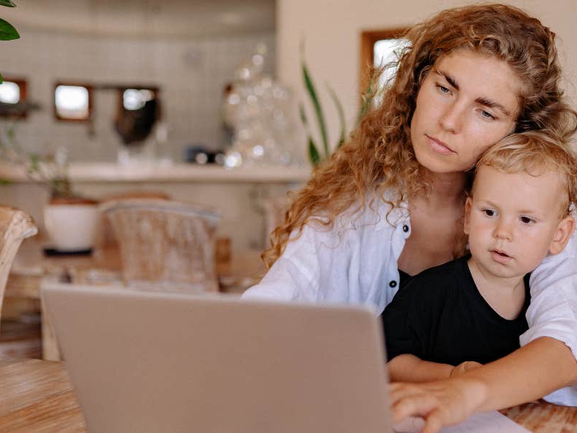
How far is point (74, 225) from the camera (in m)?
2.863
